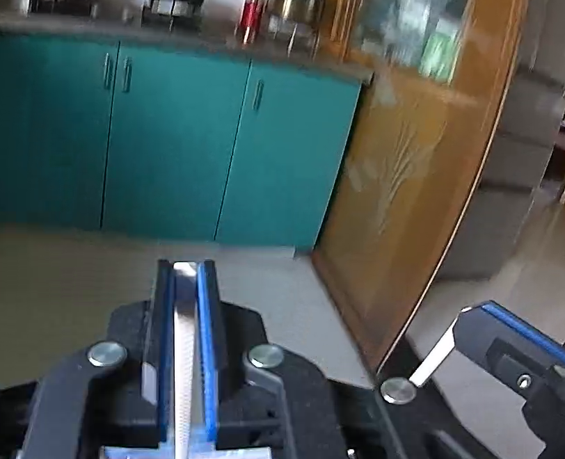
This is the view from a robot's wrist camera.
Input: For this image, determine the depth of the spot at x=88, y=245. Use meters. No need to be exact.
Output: It's roughly 1.4 m from the lens.
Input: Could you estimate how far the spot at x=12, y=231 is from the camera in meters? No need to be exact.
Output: Somewhere near 1.3 m.
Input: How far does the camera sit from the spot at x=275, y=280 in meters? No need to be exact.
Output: Depth: 1.6 m.
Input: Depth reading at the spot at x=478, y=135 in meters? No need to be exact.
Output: I'd say 1.0 m.
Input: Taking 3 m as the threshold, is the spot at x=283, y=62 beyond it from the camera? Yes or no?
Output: No
